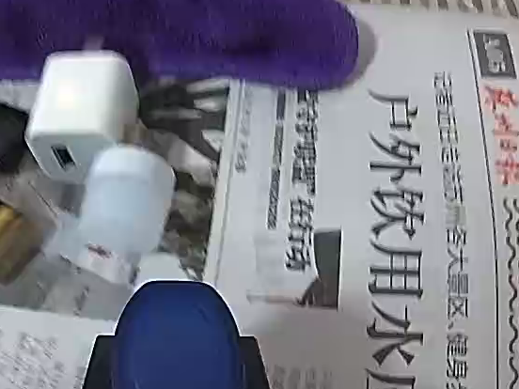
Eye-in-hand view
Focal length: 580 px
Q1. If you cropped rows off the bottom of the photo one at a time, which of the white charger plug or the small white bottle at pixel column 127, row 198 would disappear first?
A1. the small white bottle

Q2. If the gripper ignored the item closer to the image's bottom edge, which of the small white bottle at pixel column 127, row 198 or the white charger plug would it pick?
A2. the white charger plug

